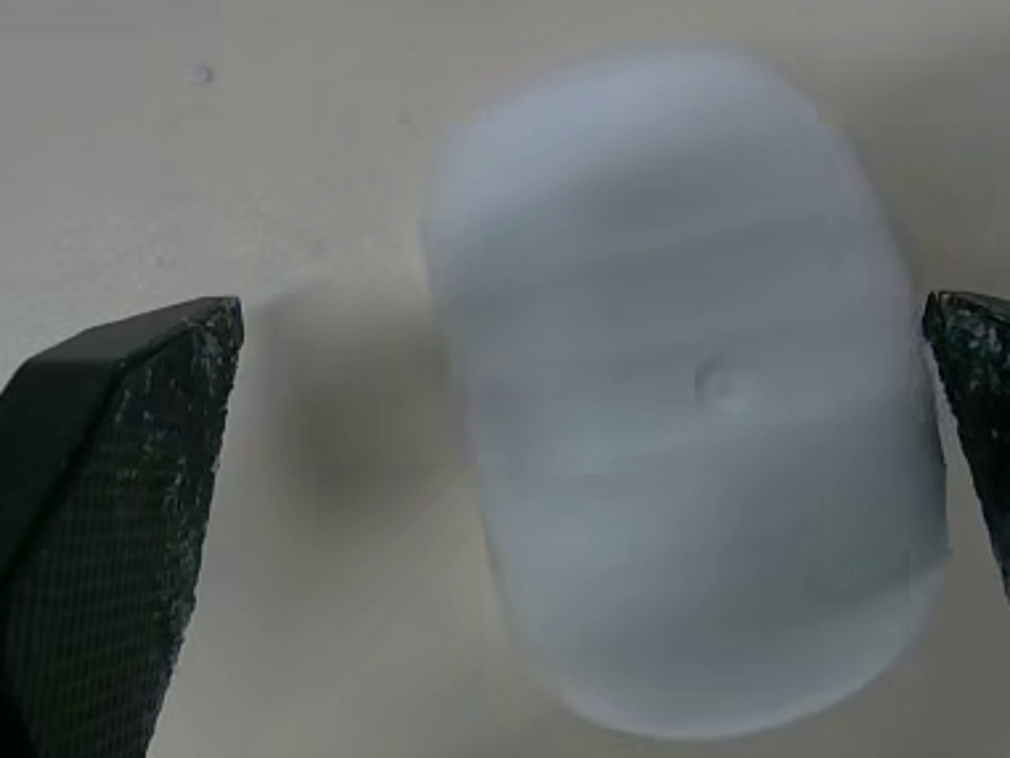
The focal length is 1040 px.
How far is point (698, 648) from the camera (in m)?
0.088
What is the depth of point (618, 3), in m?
0.121
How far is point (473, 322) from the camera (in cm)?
9.5
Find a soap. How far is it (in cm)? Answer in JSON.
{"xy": [677, 303], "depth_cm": 9.0}
